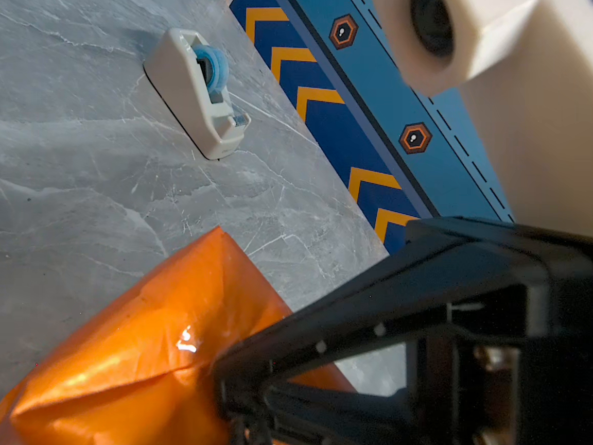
Distance, the paper at (131, 421) to point (414, 125) (millimetres)? No need to be exact.
581mm

Compared with the white-grey tape dispenser at (199, 90), is the paper at (131, 421) farther from the camera? Yes or no?
no

Which one is deeper in the image, point (414, 125) or point (482, 249)?
point (414, 125)

